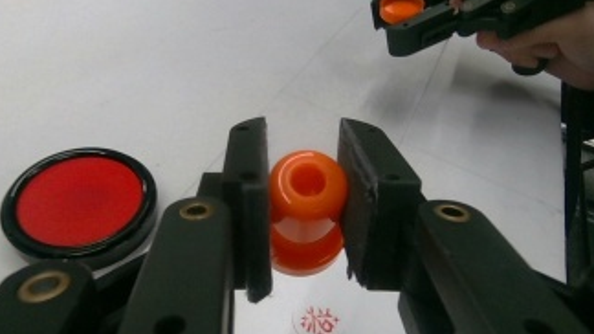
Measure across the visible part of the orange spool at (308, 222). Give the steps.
Actual size ≈ 3.2 cm
Edges: (308, 151), (308, 274)
Apparent size = 274 − 151 = 123 px
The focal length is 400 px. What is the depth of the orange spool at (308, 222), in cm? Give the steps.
Depth = focal length × actual size / apparent size = 400 × 3.2 / 123 = 10.4 cm
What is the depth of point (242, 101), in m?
0.28
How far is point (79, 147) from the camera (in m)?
0.23
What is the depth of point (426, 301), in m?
0.08
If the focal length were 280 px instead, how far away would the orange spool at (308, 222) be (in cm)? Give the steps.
Depth = focal length × actual size / apparent size = 280 × 3.2 / 123 = 7.3 cm
